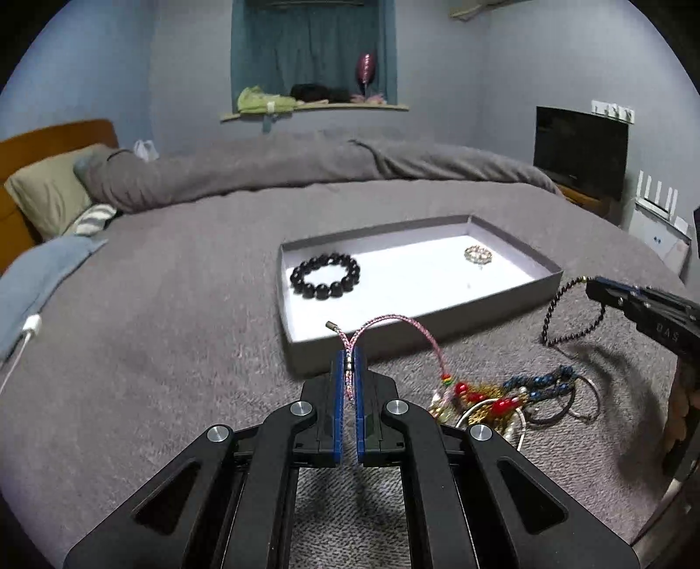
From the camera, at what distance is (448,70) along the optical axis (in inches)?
71.57

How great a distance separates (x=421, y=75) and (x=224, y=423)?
2761 millimetres

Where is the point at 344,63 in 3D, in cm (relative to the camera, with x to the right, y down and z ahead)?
(-6.3, -239.3, 211.1)

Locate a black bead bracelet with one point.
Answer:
[326,276]

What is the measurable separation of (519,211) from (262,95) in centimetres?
224.2

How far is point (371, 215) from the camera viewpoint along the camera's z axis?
0.495m

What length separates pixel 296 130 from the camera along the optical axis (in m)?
1.964

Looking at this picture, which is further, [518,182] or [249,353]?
[518,182]

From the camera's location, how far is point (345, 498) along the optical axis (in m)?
0.111

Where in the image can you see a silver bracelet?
(478, 254)

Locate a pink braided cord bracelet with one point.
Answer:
[433, 343]

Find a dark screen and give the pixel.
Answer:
[580,149]

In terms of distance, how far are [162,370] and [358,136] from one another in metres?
1.232

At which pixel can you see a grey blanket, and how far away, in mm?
(153,328), 242 mm

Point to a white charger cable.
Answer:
(26, 333)

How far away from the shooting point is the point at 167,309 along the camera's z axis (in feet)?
0.888

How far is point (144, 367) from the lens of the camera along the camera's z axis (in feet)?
0.636

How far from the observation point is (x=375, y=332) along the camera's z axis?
0.188 m

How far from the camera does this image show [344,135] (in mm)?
1123

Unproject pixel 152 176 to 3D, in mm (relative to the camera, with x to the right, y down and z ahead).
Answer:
(-699, -400, 700)

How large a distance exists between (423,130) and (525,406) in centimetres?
261.7

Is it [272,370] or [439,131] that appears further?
[439,131]

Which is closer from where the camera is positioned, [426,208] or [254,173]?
[426,208]
